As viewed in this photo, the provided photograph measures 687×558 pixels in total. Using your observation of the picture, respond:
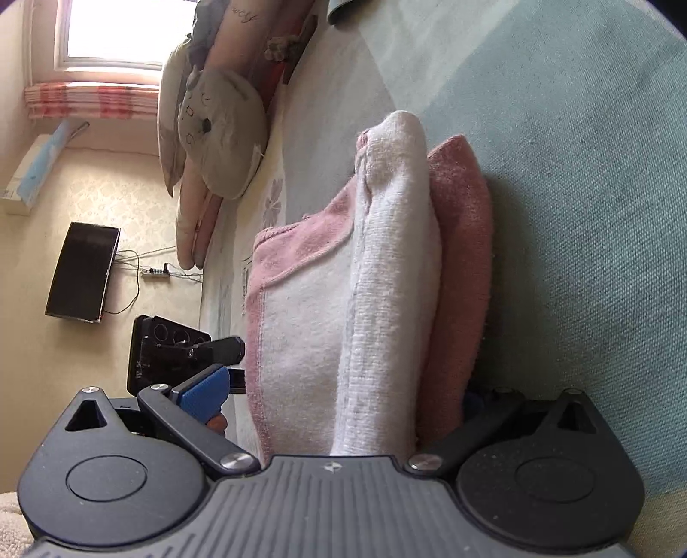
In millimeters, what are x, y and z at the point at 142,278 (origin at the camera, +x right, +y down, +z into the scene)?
(-1337, -117, 1972)

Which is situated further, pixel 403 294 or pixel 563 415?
pixel 403 294

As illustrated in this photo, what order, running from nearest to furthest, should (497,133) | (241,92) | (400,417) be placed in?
1. (400,417)
2. (497,133)
3. (241,92)

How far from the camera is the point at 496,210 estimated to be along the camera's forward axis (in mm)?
132

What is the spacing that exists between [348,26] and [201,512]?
0.488m

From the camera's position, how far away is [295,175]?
42.2cm

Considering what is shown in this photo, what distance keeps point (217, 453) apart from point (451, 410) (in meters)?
0.080

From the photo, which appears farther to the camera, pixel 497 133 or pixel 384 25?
pixel 384 25

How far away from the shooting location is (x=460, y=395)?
0.103 m

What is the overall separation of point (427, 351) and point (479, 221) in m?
0.054

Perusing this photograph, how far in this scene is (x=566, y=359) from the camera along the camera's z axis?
0.096 metres

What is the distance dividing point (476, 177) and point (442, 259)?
44 mm

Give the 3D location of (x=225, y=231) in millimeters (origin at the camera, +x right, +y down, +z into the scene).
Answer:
(-341, -203, 968)

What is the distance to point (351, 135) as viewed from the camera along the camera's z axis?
0.280 meters

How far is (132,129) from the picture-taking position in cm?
219.1

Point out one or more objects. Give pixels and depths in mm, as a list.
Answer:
- power strip [156, 272]: 2016 mm
- black screen [81, 269]: 1664 mm
- grey plush toy [219, 129]: 639 mm

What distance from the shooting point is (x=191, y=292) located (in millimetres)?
2121

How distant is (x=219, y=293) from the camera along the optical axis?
3.069 ft
